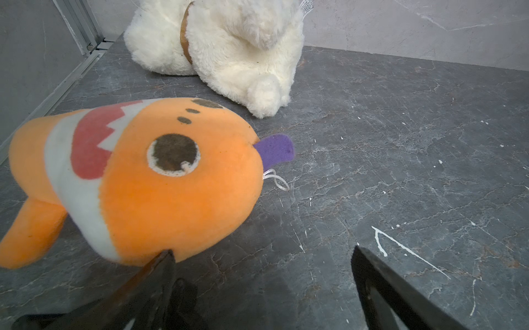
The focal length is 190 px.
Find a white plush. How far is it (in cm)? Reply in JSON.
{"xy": [235, 51], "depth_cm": 20.5}
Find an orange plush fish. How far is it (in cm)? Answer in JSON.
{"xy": [160, 177], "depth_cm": 8.8}
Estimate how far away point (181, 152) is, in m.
0.095
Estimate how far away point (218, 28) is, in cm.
19.0
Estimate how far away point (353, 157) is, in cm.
22.8
